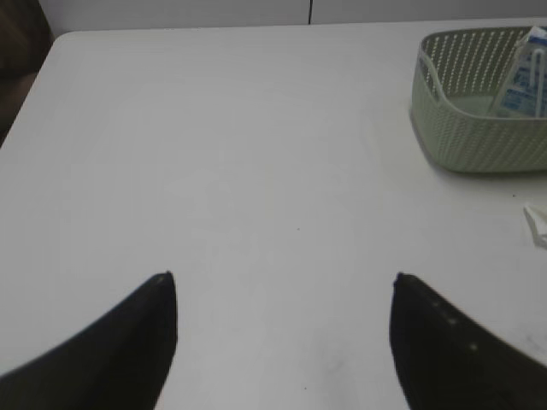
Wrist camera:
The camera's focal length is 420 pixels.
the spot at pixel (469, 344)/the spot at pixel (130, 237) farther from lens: The spot at pixel (130, 237)
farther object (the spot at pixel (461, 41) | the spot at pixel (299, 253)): The spot at pixel (461, 41)
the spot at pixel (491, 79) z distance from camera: 55 centimeters
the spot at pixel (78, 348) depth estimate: 8 centimeters
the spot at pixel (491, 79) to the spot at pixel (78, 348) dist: 59 centimeters
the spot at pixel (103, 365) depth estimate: 7 centimeters
